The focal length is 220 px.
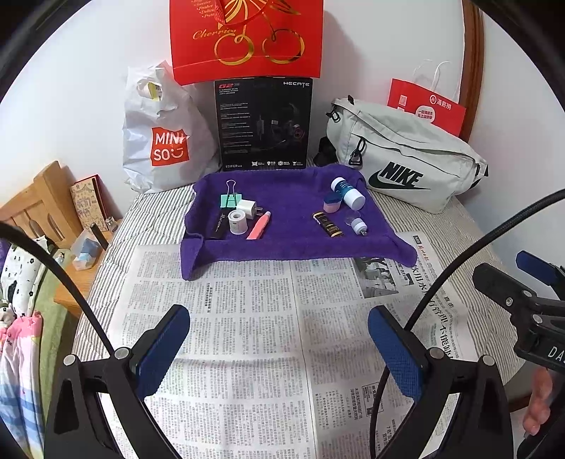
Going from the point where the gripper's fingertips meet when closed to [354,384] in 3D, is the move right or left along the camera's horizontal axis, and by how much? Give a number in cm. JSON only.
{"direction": "right", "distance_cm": 8.6}

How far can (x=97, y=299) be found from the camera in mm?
261

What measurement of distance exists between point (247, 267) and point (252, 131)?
1.037 ft

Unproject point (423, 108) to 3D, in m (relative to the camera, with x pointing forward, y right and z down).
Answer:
(0.385, 0.375, -0.356)

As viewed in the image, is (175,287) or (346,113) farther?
(346,113)

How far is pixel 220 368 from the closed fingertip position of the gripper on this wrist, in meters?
0.148

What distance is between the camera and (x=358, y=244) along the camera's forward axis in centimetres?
31.0

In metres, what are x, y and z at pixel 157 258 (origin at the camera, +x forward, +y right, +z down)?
(0.321, -0.202, 0.022)

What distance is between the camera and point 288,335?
246 mm

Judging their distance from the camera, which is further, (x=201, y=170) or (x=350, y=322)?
(x=201, y=170)

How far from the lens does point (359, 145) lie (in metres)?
0.404

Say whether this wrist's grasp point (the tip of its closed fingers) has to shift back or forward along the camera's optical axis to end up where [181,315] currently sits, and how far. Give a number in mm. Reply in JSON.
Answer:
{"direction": "back", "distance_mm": 35}

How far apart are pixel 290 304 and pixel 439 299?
23.9cm

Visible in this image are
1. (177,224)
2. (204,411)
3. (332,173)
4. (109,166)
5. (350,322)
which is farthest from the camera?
(109,166)

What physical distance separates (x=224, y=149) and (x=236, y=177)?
0.096 m

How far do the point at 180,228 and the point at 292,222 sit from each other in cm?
20.7

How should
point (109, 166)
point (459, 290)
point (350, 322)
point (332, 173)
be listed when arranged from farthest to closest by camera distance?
1. point (109, 166)
2. point (332, 173)
3. point (459, 290)
4. point (350, 322)

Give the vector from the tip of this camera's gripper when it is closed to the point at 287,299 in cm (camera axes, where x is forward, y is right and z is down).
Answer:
(15.3, 1.1, 3.7)

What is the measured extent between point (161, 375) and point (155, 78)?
1.326ft

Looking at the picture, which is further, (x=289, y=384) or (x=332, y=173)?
(x=332, y=173)

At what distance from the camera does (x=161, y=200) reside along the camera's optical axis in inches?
17.26

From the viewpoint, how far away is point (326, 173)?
445mm

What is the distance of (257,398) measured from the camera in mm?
190

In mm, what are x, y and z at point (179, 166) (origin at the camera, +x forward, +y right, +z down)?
(409, -215, -171)

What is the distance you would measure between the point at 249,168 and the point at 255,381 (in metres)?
0.461

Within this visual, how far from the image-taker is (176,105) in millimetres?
309

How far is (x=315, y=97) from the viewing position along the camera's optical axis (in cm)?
46.9
